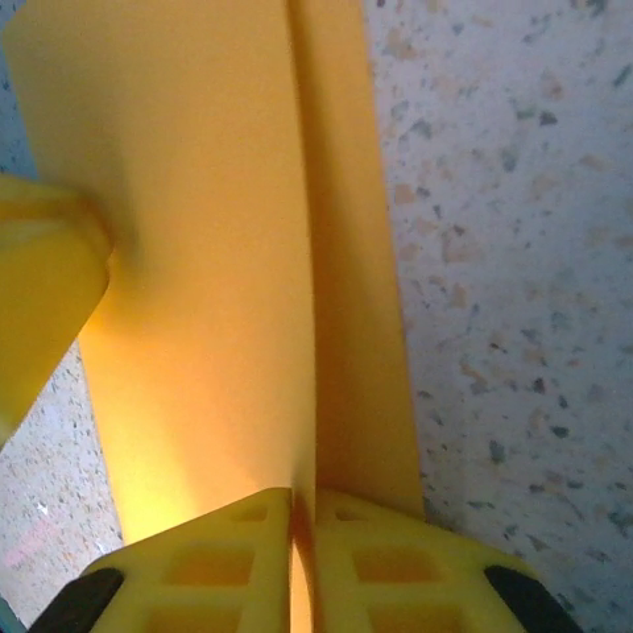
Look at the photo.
Seen from my wrist camera, is the paper at (x=212, y=198) above or below my line, and how far? Give it in cm.
5.2 cm up
Does reaching the paper at (x=212, y=198) mean moving the hand left or right?
left
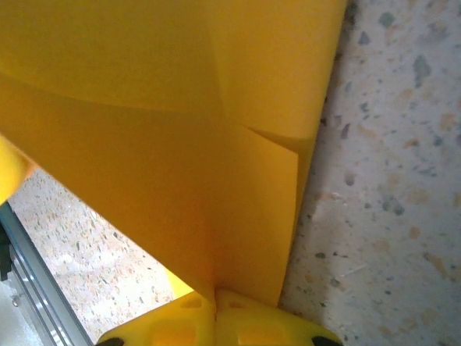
Seen from my wrist camera, is the sheet at (x=157, y=117) above or below my line, and how far? Give it in cm.
5.7 cm up
Does reaching the sheet at (x=157, y=117) mean moving the hand left or right?
left
